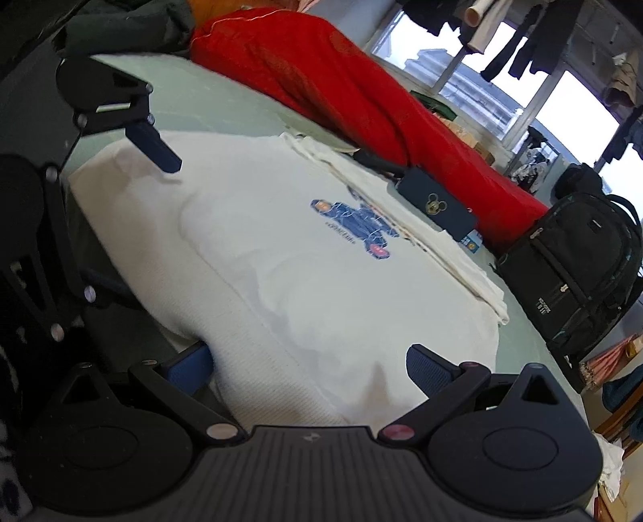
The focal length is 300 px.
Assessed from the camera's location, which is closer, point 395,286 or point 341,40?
point 395,286

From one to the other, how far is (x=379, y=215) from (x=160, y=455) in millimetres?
396

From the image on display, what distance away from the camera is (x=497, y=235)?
29.24 inches

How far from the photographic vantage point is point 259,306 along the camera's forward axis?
0.17 meters

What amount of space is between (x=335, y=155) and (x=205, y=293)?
45.9cm

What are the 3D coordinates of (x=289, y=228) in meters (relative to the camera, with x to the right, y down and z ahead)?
(-0.018, -0.040, 0.253)

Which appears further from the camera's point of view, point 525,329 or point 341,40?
point 341,40

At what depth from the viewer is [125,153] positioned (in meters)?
0.21

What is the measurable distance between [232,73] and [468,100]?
2.27 metres

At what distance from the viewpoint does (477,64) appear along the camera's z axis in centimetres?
184.9

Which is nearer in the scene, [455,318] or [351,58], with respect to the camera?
[455,318]

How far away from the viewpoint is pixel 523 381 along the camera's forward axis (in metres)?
0.07

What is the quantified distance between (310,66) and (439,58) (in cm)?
212.2

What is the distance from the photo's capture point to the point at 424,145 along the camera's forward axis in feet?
2.41

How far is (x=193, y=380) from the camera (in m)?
0.11

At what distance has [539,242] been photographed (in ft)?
1.96

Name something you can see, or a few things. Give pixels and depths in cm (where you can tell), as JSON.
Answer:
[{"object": "shirt", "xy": [302, 281], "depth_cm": 20.9}, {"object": "window", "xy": [502, 80]}]

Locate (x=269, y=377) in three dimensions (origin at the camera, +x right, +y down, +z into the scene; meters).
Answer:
(-0.021, 0.053, 0.148)
